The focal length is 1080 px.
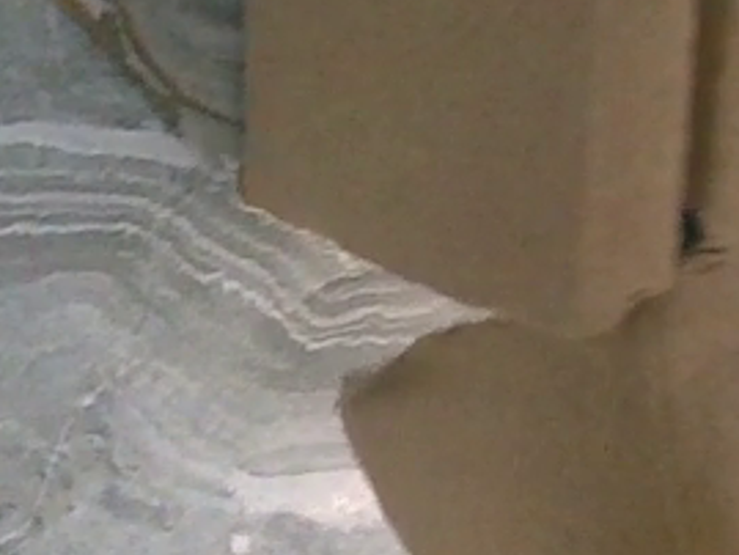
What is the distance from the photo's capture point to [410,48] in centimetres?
8.1

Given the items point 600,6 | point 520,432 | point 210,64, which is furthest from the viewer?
point 210,64

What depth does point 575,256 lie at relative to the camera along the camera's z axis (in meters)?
0.069

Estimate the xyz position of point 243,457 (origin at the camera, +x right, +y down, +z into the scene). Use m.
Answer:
(-0.013, 0.019, 0.117)

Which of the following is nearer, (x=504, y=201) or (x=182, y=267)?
(x=504, y=201)

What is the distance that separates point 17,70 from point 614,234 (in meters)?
0.055

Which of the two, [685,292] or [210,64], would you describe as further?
[210,64]

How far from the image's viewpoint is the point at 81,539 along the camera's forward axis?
10.9 cm

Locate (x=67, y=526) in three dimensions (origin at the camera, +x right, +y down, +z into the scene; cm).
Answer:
(-2.9, 2.4, 10.8)

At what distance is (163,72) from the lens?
0.104 meters

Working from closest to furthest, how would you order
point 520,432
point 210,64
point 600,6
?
point 600,6, point 520,432, point 210,64

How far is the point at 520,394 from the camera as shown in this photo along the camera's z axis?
0.276ft

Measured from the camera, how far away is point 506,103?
0.236 feet

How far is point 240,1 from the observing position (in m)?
0.107

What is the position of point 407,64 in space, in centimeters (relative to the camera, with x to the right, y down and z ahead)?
(0.3, -1.5, 8.1)

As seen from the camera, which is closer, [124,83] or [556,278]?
[556,278]

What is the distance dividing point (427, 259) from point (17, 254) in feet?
0.130

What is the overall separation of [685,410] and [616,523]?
0.036ft

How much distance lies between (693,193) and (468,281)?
0.017 m

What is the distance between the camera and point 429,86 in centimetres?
7.9

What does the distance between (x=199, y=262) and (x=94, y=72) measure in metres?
0.020

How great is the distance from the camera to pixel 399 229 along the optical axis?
0.084 m
